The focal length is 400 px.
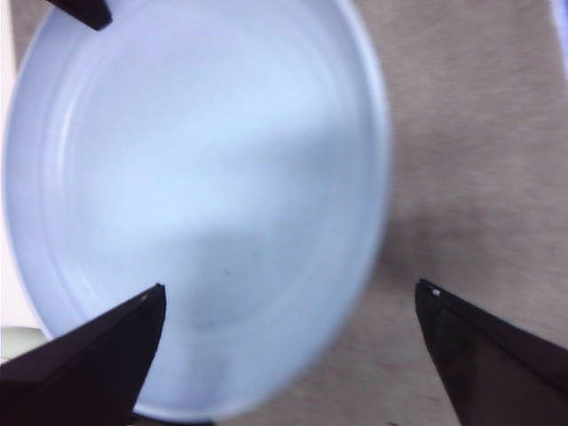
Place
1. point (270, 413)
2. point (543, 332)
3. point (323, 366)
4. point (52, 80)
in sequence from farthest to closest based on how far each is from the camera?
1. point (270, 413)
2. point (323, 366)
3. point (543, 332)
4. point (52, 80)

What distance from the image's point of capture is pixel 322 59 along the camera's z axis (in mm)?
197

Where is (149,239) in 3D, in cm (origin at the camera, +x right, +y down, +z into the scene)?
(-7.6, 1.4, 21.6)

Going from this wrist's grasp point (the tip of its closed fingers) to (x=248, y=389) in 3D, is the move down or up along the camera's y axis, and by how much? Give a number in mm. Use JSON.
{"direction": "down", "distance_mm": 55}

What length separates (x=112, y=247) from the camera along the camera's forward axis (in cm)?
22.5

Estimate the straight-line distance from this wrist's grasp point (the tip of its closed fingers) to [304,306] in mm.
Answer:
59

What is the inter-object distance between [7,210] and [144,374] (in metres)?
0.167

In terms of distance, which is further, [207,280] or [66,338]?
[207,280]

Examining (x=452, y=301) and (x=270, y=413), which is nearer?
(x=452, y=301)

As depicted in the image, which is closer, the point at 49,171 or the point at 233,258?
the point at 233,258

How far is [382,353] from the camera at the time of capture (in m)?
0.307

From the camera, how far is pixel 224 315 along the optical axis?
0.656 feet

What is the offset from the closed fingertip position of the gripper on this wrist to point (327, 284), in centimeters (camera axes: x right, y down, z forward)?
(1.7, 0.7, 5.7)

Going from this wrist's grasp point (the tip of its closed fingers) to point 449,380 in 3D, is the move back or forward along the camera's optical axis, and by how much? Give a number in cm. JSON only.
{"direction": "back", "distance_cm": 2.1}

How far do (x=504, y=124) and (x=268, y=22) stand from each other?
6.49 inches

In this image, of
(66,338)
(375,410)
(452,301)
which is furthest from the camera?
(375,410)

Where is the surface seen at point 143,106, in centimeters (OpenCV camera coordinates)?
(-7.9, -5.8, 21.7)

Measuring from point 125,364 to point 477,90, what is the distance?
26.1 centimetres

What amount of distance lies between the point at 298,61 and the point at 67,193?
151 mm

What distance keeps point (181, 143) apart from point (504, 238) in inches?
8.13

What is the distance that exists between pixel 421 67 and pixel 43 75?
0.787ft

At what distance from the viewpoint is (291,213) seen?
18.9cm

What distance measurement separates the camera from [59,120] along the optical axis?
0.230 meters

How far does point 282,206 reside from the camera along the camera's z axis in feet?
0.621

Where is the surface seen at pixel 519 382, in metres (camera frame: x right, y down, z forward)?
(0.047, 0.035, 0.084)

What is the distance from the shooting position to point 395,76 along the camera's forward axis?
300mm

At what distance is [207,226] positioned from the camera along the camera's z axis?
0.662 feet
